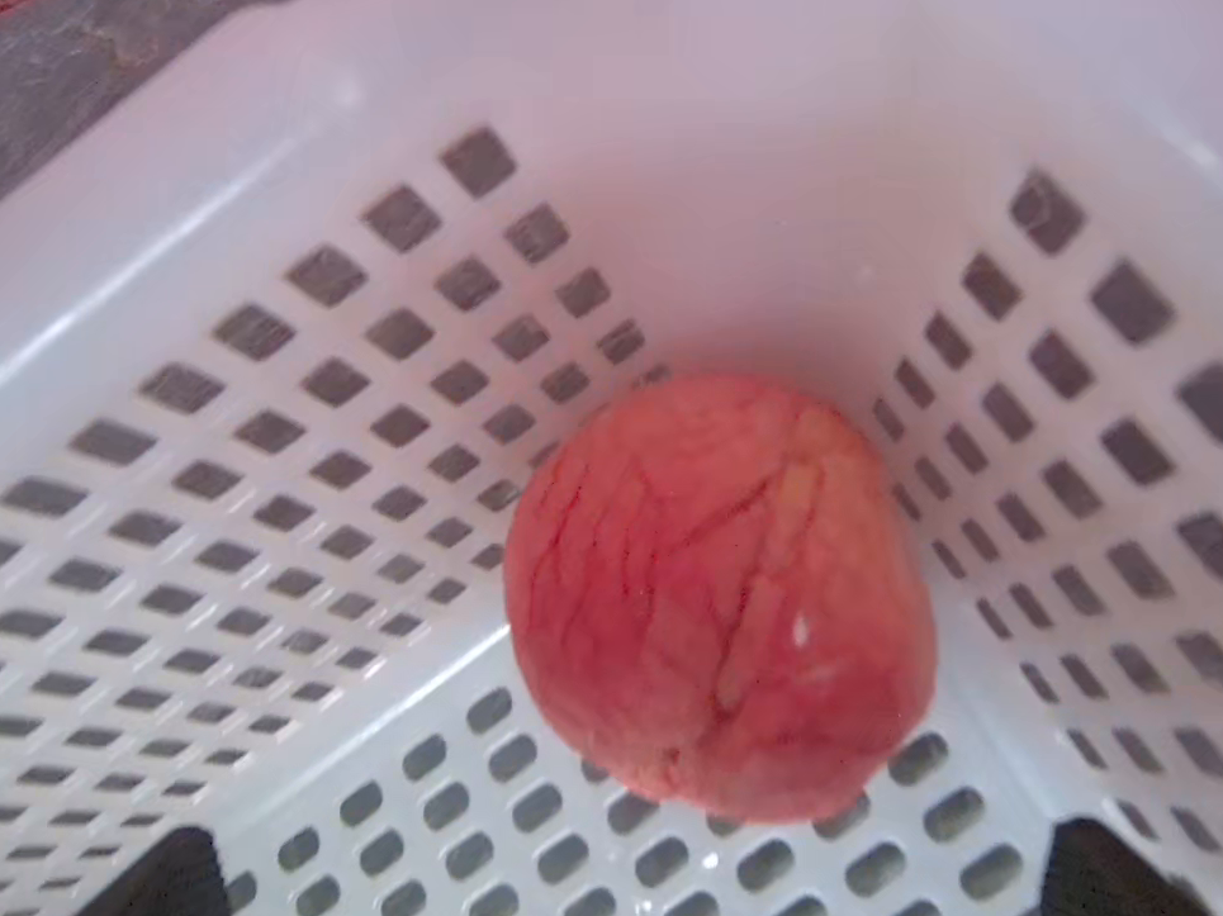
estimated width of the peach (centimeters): 5.2
